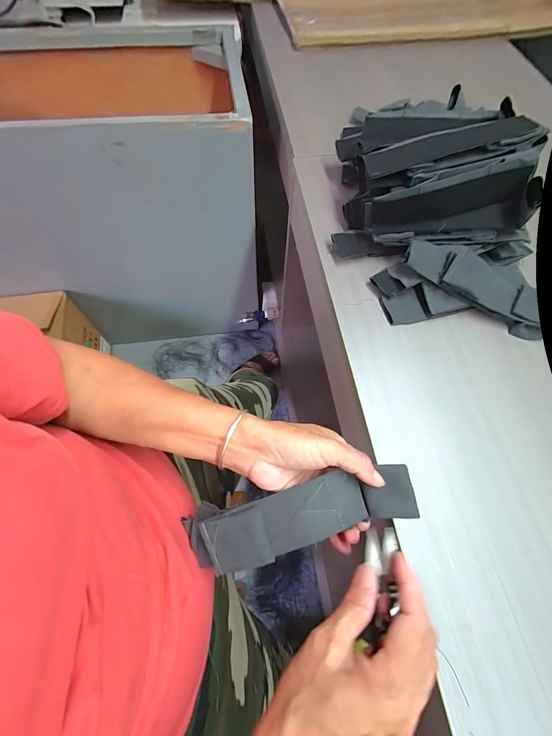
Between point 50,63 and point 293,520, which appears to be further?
point 50,63

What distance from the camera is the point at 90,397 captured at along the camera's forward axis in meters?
0.279

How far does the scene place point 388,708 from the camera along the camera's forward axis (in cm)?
17.3

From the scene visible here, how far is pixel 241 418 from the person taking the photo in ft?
0.886

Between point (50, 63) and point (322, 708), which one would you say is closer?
point (322, 708)

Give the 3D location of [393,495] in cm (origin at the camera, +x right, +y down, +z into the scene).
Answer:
(10.0, 10.8, 26.6)

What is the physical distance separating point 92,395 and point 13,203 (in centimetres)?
74.0

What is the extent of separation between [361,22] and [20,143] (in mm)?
786

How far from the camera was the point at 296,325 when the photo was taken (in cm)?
100.0

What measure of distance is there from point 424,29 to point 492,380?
87.4 centimetres

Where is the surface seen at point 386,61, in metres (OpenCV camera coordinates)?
(0.266, -0.741, 0.755)

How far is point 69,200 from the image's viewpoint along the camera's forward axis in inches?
29.00

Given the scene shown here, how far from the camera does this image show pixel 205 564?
0.936ft

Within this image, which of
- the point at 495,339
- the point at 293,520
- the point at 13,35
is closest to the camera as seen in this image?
the point at 293,520

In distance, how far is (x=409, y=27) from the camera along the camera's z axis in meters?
0.721

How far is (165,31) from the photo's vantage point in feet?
2.437

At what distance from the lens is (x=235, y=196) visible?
80.1 centimetres

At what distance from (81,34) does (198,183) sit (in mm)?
474

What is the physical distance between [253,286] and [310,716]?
1062 millimetres

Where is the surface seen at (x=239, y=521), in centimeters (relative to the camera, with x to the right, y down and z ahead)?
(-3.0, 12.8, 26.0)

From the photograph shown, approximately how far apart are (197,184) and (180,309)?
0.485 meters

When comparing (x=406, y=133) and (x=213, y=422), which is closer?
(x=213, y=422)

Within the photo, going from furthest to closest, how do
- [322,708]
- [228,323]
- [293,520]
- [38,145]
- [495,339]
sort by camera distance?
[228,323] > [38,145] > [495,339] > [293,520] > [322,708]
